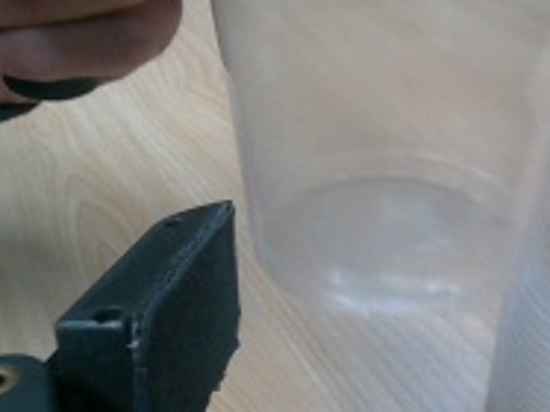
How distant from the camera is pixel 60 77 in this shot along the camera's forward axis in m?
0.17

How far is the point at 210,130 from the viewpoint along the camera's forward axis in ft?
1.37

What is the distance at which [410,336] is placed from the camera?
0.28 m

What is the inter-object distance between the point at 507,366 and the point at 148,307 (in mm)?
171

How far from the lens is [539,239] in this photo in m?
0.17

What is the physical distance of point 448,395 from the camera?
25.2 centimetres

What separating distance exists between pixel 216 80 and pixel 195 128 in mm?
59

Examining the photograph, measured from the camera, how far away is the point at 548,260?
0.17 m

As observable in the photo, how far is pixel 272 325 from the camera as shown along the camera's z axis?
292mm

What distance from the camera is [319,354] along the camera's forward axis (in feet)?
0.91

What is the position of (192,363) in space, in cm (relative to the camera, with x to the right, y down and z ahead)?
(-1.0, 2.0, 8.2)

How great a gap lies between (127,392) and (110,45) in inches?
4.63

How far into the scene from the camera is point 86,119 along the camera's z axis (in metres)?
0.44

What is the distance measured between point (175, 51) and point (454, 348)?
33.4cm

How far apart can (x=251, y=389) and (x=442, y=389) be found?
0.258ft

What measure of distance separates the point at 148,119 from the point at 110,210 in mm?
90

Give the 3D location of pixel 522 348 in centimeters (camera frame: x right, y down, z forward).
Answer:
(7.8, 4.5, 19.2)

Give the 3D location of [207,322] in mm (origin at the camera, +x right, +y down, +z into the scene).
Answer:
(-8, 15, 86)
